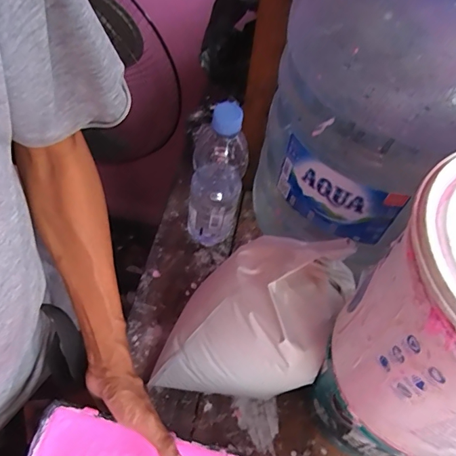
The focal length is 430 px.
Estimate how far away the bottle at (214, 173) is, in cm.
56.4
